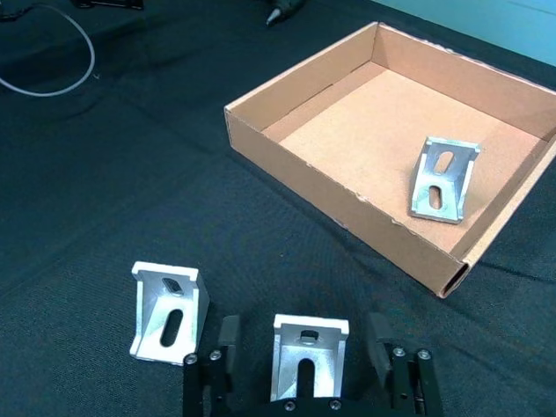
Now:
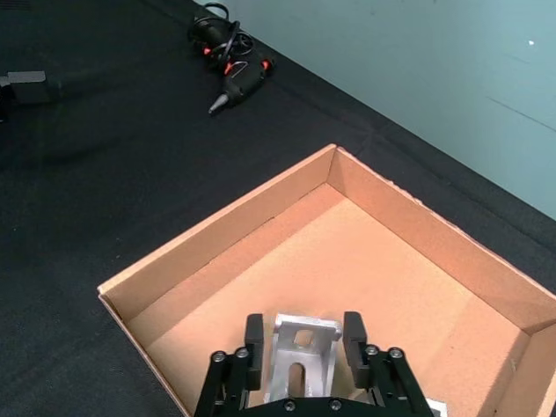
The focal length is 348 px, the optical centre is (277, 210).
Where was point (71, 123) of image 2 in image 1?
[161, 42]
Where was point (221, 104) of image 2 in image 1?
[275, 16]
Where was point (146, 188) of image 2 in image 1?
[230, 75]
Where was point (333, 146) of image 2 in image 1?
[375, 23]
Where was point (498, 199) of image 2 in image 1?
[520, 62]
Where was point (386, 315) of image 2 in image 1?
[430, 135]
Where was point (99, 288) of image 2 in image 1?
[226, 107]
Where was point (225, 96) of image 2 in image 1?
[278, 10]
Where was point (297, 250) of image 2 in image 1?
[355, 102]
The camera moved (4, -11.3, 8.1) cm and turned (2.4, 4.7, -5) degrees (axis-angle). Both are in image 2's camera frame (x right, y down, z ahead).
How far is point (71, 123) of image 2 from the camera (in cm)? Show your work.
Match in image 1: (161, 42)
Lens distortion: small
Without the rotation = (161, 42) rotated by (-2.4, -4.7, 5) degrees = (146, 44)
Disparity in y = 44 − 123 = -79 px
Pixels from centre = 44 − 210 = -166 px
Depth = (focal length × move down − pixels from centre × move ahead) ÷ disparity = (348 × (-11.3) − (-166) × 8.1) ÷ (-79) = (-3932.4 − (-1344.6)) ÷ (-79) = -2587.8 ÷ (-79) = 32.8 cm
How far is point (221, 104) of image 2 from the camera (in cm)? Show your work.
Match in image 1: (275, 16)
Lens distortion: small
Without the rotation = (275, 16) rotated by (-2.4, -4.7, 5) degrees = (263, 34)
Disparity in y = 34 − 104 = -70 px
Pixels from centre = 34 − 210 = -176 px
Depth = (focal length × move down − pixels from centre × move ahead) ÷ disparity = (348 × (-11.3) − (-176) × 8.1) ÷ (-70) = (-3932.4 − (-1425.6)) ÷ (-70) = -2506.8 ÷ (-70) = 35.8 cm
